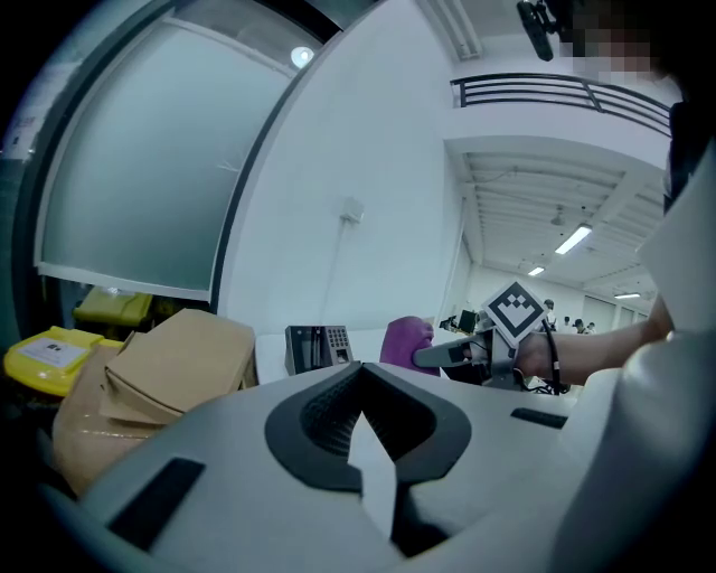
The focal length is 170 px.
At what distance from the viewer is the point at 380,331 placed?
2.672ft

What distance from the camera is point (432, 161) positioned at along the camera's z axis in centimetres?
110.0

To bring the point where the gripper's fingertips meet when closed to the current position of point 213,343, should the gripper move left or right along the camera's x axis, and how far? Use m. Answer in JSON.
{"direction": "left", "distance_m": 0.300}

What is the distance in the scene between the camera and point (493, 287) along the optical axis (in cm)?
418.1

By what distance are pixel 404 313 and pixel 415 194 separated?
860mm

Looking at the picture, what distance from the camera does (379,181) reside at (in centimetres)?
72.8

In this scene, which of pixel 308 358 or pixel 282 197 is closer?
pixel 308 358

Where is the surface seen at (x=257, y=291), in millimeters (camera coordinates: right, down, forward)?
(-295, 20, 452)

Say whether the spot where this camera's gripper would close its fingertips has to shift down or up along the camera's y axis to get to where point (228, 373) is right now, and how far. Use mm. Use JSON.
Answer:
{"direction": "down", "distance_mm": 97}

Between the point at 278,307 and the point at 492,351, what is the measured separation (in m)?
0.548

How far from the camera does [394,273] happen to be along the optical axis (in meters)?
1.006

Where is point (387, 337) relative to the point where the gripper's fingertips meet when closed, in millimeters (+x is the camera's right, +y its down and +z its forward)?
(41, 35, 164)

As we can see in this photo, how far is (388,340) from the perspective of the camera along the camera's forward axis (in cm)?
26.9

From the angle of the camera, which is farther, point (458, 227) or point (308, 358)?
point (458, 227)

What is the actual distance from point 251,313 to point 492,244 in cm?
515.6

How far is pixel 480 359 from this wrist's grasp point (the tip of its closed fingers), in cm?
17.4

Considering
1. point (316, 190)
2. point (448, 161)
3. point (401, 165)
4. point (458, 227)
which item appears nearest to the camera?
point (316, 190)

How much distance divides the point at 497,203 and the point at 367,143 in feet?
9.158

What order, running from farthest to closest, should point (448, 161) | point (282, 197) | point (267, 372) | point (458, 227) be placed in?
point (458, 227) > point (448, 161) > point (282, 197) > point (267, 372)

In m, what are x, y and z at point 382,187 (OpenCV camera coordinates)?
(0.113, -0.473, 0.748)

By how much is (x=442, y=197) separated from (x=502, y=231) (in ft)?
9.103

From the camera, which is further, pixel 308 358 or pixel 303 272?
pixel 303 272

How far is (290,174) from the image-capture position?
431 millimetres

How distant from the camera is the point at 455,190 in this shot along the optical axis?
172.6cm

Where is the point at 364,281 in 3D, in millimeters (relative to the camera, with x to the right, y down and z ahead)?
(26, -16, 807)

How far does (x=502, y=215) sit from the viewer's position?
7.806ft

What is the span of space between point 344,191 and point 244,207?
358mm
